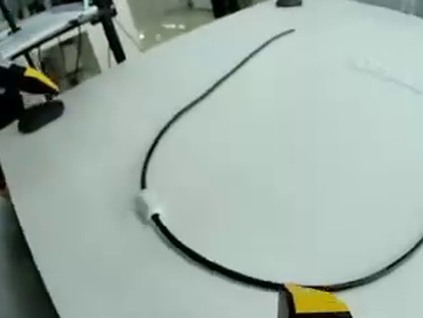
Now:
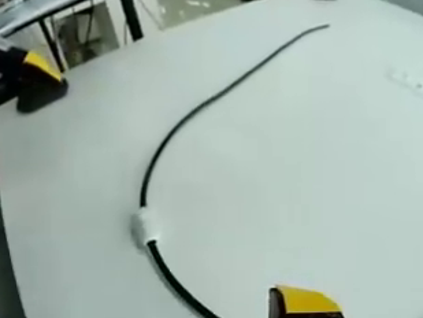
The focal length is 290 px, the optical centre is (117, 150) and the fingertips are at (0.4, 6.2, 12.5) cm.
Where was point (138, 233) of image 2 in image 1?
[143, 212]
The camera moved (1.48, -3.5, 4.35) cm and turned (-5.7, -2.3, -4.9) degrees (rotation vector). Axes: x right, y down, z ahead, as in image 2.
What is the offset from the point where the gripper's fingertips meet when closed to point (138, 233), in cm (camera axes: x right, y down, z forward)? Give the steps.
In image 1: (143, 212)
Lens distortion: small
Without the rotation = (143, 212) rotated by (5.7, 2.3, 4.9) degrees = (150, 185)
Disparity in y = 185 - 233 = -48 px
Pixels from centre = 185 - 150 = 35 px
Depth = (focal length * move down - pixels from centre * move ahead) / disparity = (290 * (-3.5) - 35 * 4.35) / (-48) = (-1015 - 152.25) / (-48) = -1167.25 / (-48) = 24.3 cm
Right of the camera ~ 1.8 cm
Down from the camera ~ 7.2 cm
Offset = (right, down, depth) - fingertips = (1.8, 7.2, 24.3) - (0.4, 6.2, 12.5) = (1.4, 1.0, 11.8) cm
Between the fingers? no
